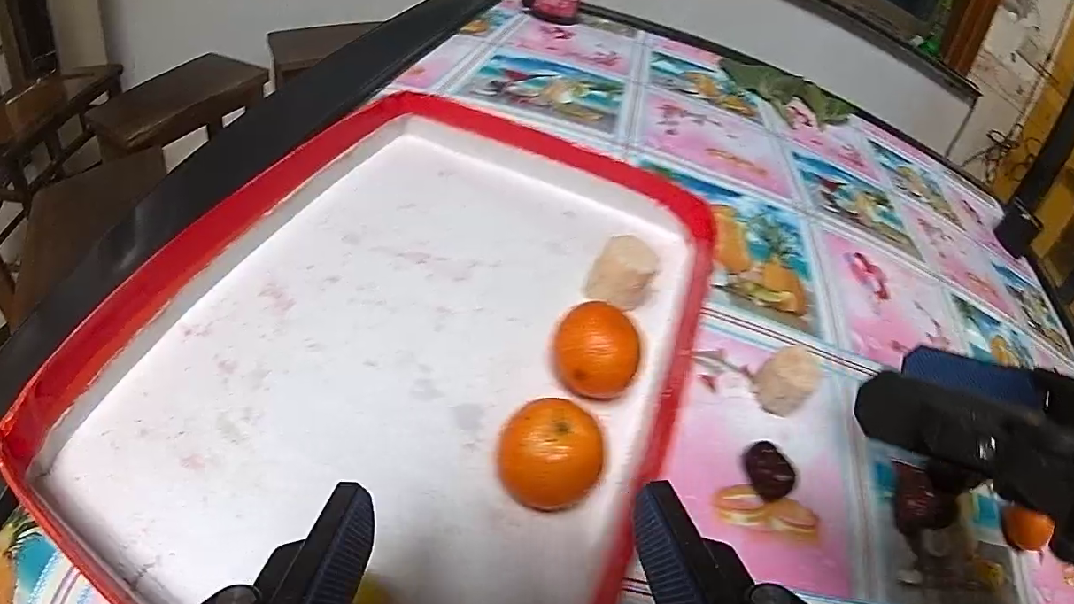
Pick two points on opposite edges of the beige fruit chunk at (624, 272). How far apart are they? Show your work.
True size ≈ 2.6 cm
Opposite edges: (596, 259), (649, 285)
Size in the image = √((649 − 596)² + (285 − 259)²) = 59 px
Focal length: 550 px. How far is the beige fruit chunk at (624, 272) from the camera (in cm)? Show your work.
Depth = focal length × true size ÷ size in the image = 550 × 2.6 ÷ 59 = 24.2 cm
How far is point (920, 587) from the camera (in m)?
0.177
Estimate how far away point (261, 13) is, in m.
1.281
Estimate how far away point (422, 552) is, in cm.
16.5
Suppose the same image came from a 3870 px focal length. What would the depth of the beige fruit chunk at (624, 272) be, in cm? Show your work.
Depth = focal length × true size ÷ size in the image = 3870 × 2.6 ÷ 59 = 170.5 cm
